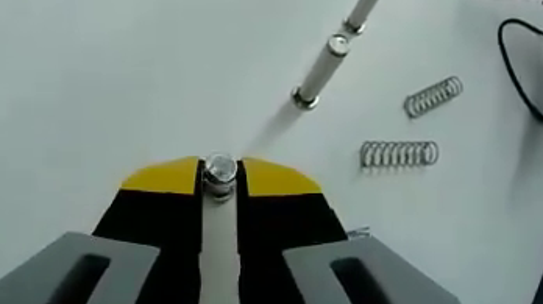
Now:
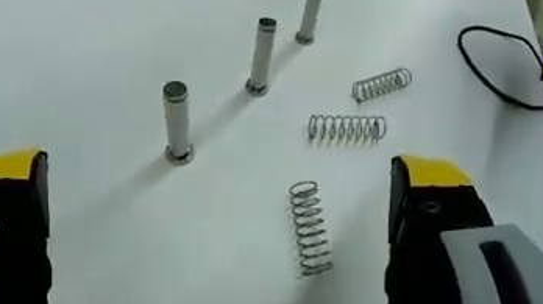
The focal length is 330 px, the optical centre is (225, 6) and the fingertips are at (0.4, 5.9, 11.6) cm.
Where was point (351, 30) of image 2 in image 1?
[395, 13]
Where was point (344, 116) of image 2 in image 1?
[397, 141]
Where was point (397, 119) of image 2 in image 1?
[445, 140]
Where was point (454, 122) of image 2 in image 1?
[491, 138]
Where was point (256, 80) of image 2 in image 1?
[306, 92]
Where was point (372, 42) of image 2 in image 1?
[416, 31]
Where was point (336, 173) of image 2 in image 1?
[387, 209]
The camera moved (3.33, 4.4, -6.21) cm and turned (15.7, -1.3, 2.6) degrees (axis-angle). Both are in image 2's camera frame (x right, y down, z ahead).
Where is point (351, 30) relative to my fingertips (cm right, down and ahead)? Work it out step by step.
Same point in image 1: (395, 13)
Lens distortion: noticeable, but triangulation still works here
Corrected for the turn = (395, 13) rotated by (-15.7, 1.3, -2.6) degrees = (414, 98)
Parallax in y = 98 - 30 = 68 px
Pixels from centre = 98 - 6 = 92 px
Depth = (focal length * move down - pixels from centre * move ahead) / parallax = (330 * 4.4 - 92 * (-6.21)) / 68 = (1452 - (-571.32)) / 68 = 2023.32 / 68 = 29.8 cm
Right of the camera ~ 12.1 cm
Down from the camera ~ 2.3 cm
From the fingertips = (right, down, depth) - fingertips = (12.1, 2.3, 29.8) - (0.4, 5.9, 11.6) = (11.7, -3.6, 18.2) cm
Would the fingertips close on that exact spot? no
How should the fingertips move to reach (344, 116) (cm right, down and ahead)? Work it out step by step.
Same point in image 1: (397, 141)
Lens distortion: too large to triangulate
Depth by eye ~ 20.1 cm
Right of the camera ~ 7.9 cm
Down from the camera ~ 7.3 cm
From the fingertips = (right, down, depth) - fingertips = (7.9, 7.3, 20.1) - (0.4, 5.9, 11.6) = (7.5, 1.4, 8.5) cm
Would the fingertips close on that exact spot? no
